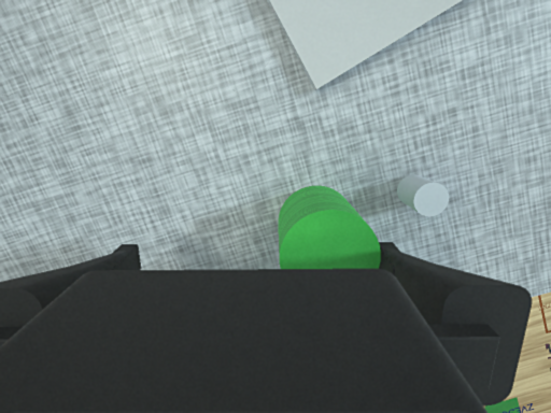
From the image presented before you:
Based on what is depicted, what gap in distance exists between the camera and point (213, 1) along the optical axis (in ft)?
0.53

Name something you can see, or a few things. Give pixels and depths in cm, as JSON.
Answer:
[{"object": "cylinder", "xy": [324, 232], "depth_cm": 13.6}, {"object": "cap", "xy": [423, 195], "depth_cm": 16.1}]

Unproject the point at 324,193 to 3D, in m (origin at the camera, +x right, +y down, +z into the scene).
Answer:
(0.024, -0.007, 0.164)

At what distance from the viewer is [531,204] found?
0.611 feet

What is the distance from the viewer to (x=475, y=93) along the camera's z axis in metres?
0.17

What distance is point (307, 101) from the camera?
0.17 metres

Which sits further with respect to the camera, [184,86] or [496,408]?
[496,408]

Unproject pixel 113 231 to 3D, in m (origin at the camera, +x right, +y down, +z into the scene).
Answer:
(-0.090, 0.014, 0.190)

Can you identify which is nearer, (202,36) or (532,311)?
(202,36)

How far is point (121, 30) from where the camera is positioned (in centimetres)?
16.4

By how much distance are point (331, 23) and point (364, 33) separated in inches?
0.62

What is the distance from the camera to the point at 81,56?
0.17 meters

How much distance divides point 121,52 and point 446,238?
19.7 cm

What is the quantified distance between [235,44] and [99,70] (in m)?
0.07

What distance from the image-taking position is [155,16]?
163mm

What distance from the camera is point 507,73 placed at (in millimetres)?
169

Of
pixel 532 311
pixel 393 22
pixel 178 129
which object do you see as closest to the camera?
pixel 393 22

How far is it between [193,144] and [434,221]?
0.14m
